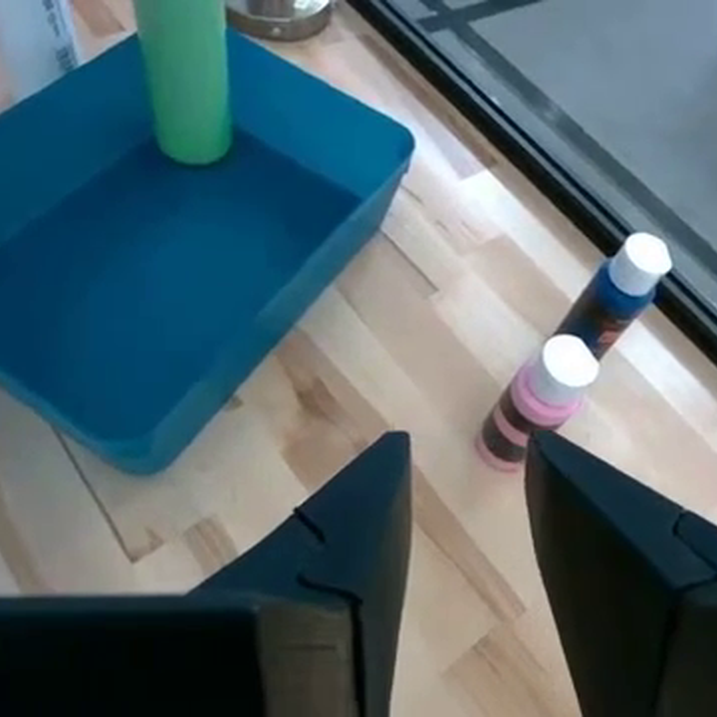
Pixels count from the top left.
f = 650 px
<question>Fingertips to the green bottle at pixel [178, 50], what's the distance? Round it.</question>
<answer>That's about 35 cm.</answer>
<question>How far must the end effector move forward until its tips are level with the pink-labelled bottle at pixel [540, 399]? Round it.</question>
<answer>Around 18 cm to go.</answer>
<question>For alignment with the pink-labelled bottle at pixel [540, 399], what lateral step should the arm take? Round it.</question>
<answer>4 cm to the right, roughly.</answer>
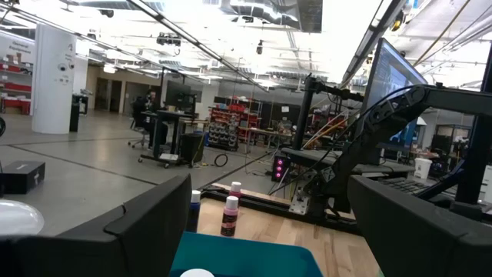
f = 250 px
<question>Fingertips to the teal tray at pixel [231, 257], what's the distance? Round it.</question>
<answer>That's about 35 cm.</answer>
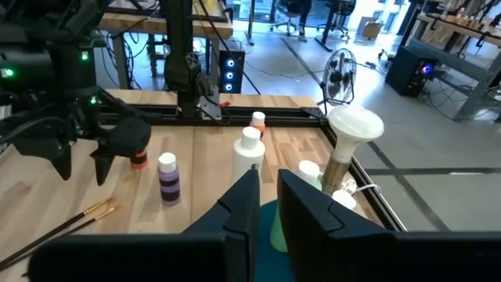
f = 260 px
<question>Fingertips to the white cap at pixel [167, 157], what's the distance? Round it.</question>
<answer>That's about 33 cm.</answer>
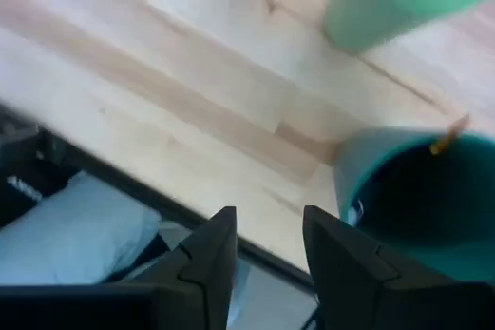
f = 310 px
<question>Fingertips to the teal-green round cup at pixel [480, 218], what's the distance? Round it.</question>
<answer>That's about 13 cm.</answer>
